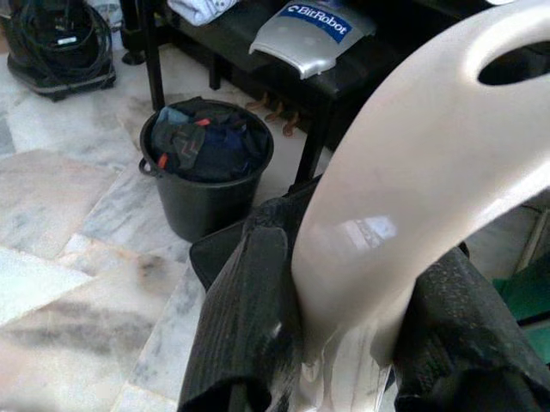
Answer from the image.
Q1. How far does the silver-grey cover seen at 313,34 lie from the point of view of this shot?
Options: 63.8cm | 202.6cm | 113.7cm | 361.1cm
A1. 63.8cm

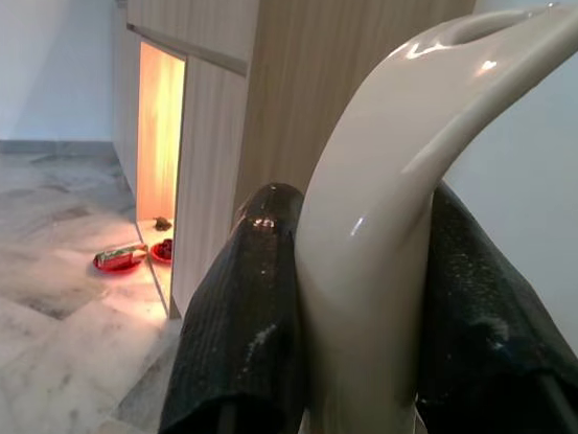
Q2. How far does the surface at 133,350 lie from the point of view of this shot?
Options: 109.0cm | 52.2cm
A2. 109.0cm

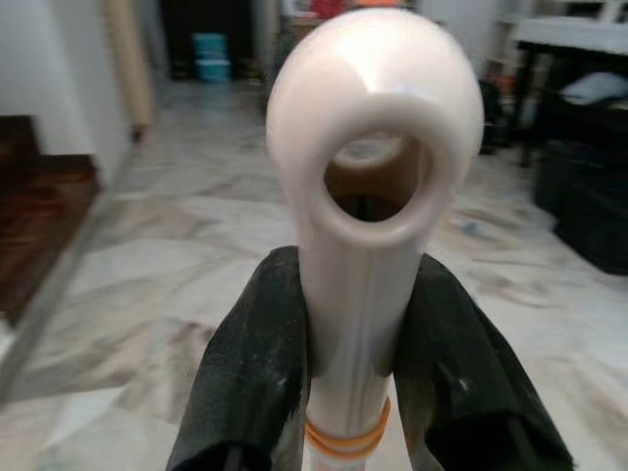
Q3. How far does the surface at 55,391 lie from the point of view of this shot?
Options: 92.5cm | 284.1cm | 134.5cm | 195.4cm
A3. 92.5cm

